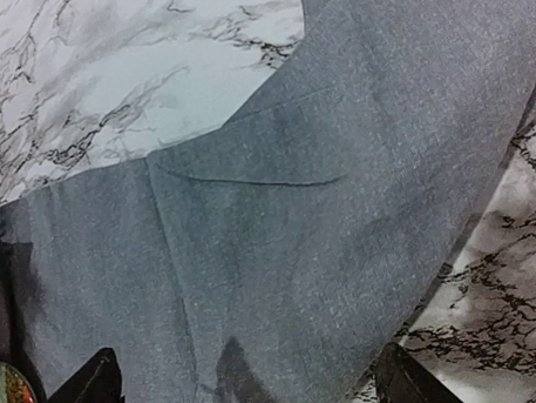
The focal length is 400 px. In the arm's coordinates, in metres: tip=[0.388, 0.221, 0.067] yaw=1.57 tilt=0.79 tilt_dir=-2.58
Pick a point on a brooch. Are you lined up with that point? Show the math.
Brooch: at (12, 390)
Going straight down, the gripper lands at: (271, 355)
Gap right in the picture ≈ -0.166 m
Gap up in the picture ≈ -0.056 m
Picture right, in the arm's axes = (cos(yaw), sin(yaw)) = (cos(1.57), sin(1.57)) = (0.001, 1.000)
Picture up, in the arm's axes = (-sin(yaw), cos(yaw)) = (-1.000, 0.001)
Move = gap right × picture right + gap up × picture up = -0.166 × (0.001, 1.000) + (-0.056) × (-1.000, 0.001) = (0.056, -0.166) m
Target = tip + move = (0.388, 0.221) + (0.056, -0.166) = (0.444, 0.055) m
Distance to move = √(0.056² + (-0.166)²) = 0.175 m
Lined up (within 0.02 m)? 0.175 ≥ 0.02, so no
